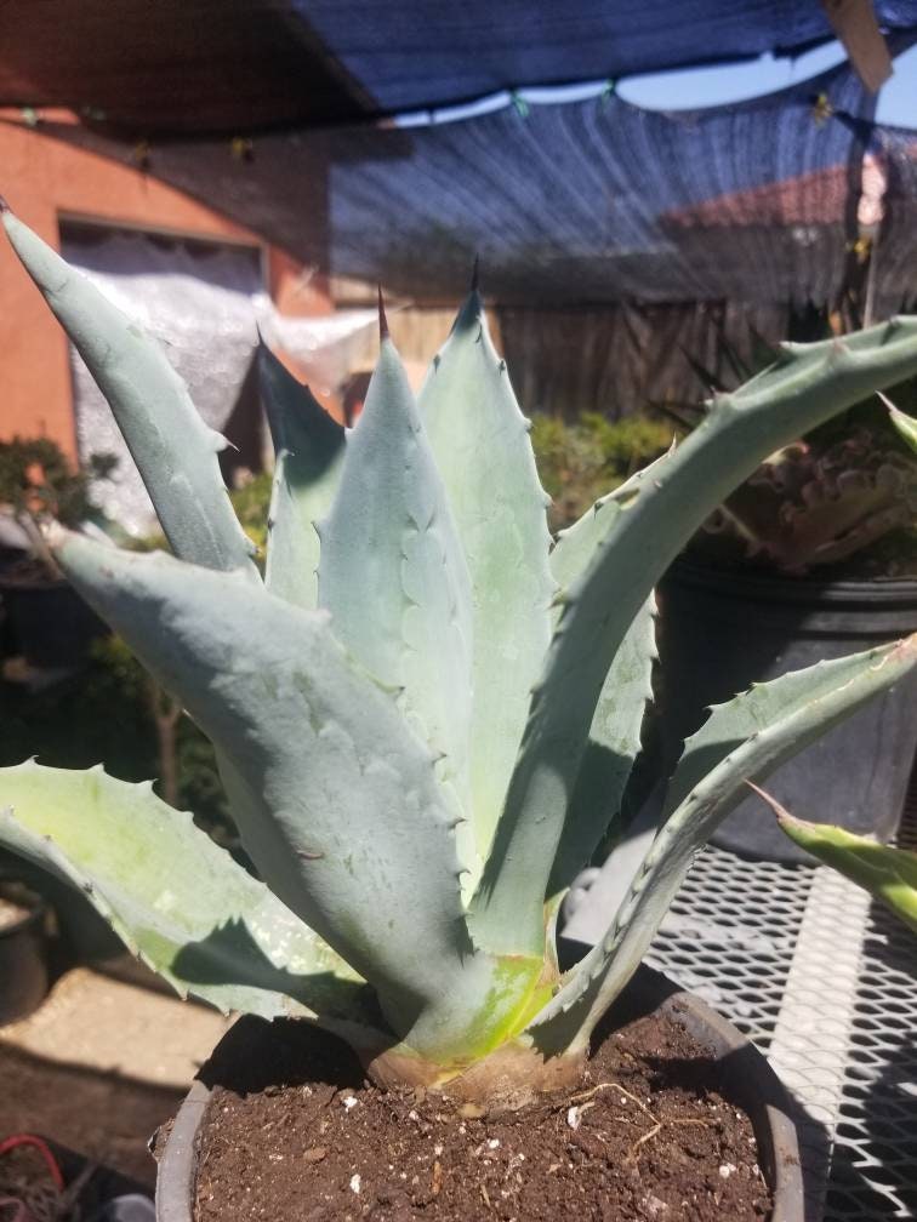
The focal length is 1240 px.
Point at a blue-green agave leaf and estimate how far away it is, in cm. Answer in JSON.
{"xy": [493, 547], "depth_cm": 54.9}
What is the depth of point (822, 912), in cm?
65.3
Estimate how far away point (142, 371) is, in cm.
51.6
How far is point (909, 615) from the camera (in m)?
0.679
